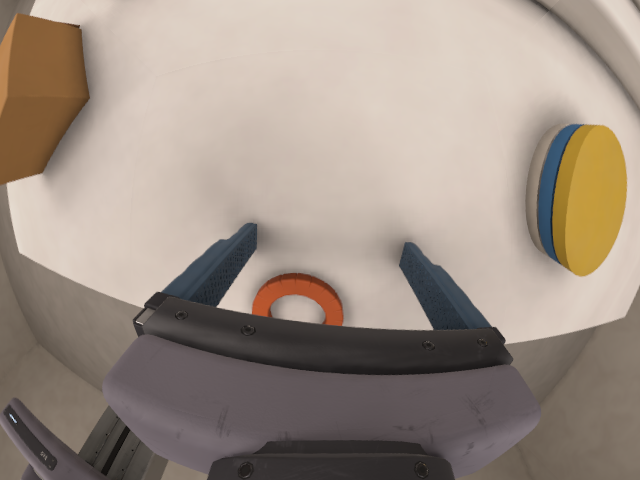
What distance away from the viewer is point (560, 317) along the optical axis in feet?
0.797

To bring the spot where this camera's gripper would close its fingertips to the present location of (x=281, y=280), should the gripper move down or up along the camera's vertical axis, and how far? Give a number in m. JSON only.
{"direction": "down", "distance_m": 0.031}

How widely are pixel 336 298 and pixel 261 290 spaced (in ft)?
0.227

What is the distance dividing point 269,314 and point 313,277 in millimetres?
62

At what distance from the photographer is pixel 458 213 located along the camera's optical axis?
19.6 centimetres

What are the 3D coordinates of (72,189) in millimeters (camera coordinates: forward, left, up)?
(197, 331, 68)

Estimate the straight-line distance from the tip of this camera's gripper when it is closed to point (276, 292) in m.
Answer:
0.065

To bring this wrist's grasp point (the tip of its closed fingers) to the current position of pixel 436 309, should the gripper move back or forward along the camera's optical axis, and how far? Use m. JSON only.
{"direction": "back", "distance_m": 0.078}

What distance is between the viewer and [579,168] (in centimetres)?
11.4

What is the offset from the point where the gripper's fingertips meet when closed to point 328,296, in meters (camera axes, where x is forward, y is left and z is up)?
(0.005, 0.001, -0.046)

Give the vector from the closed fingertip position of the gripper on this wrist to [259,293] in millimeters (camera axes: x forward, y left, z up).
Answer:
(7, 65, -45)

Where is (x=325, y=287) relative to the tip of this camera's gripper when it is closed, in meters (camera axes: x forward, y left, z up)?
(0.007, 0.004, -0.038)

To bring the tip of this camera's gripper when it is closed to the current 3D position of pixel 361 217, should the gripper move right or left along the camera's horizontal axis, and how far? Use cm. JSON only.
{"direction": "right", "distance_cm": 2.6}

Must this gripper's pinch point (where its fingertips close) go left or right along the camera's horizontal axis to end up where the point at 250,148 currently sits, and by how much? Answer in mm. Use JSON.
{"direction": "left", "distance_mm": 66}

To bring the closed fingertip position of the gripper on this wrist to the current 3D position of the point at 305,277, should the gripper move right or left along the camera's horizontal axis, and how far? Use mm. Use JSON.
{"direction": "left", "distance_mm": 22}

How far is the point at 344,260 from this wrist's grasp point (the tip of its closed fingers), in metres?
0.020

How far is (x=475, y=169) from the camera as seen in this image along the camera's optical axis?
7.14 inches

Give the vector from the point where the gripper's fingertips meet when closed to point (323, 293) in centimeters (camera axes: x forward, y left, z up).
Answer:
(0.4, 0.6, -4.3)

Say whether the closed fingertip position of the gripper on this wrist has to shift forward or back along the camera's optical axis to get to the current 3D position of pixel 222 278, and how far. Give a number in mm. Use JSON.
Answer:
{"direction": "back", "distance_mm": 75}

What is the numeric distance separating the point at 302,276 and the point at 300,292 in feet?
0.048
